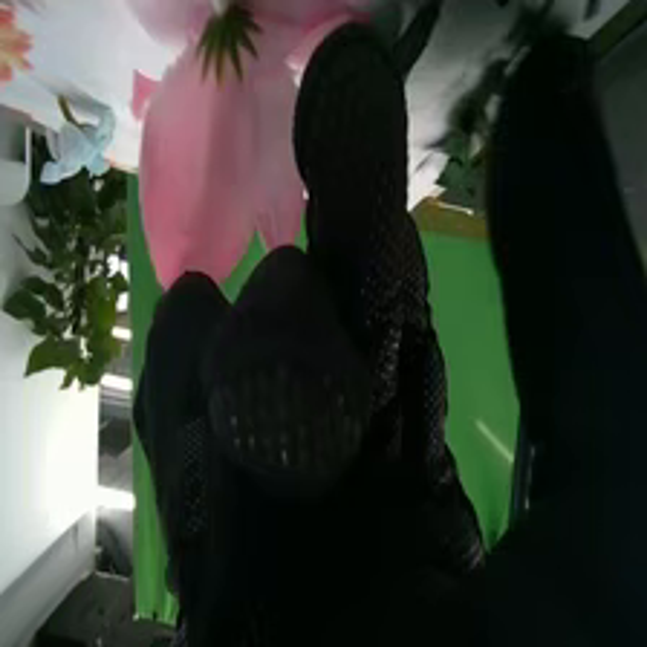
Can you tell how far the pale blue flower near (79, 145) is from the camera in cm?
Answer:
About 18 cm
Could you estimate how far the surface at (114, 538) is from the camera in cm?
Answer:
About 304 cm
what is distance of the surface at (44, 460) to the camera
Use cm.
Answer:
About 248 cm
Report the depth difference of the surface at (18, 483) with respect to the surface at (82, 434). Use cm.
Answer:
About -54 cm
